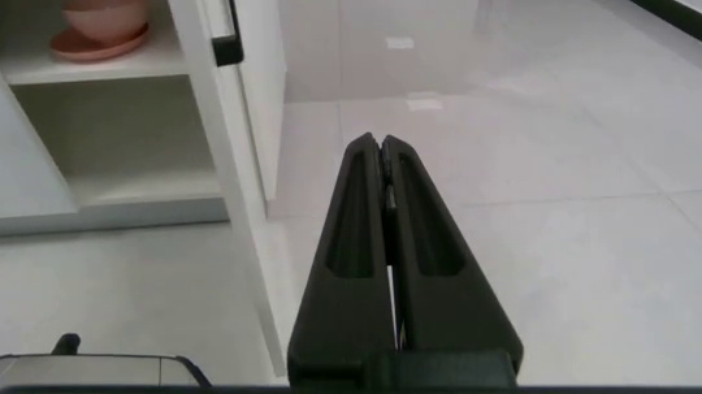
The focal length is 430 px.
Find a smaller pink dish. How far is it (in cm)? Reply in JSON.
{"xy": [73, 47], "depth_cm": 74.4}
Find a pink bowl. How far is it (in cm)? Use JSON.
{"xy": [105, 12], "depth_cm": 70.4}
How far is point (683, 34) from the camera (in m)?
1.561
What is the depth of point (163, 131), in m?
1.011
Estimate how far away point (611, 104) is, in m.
1.265
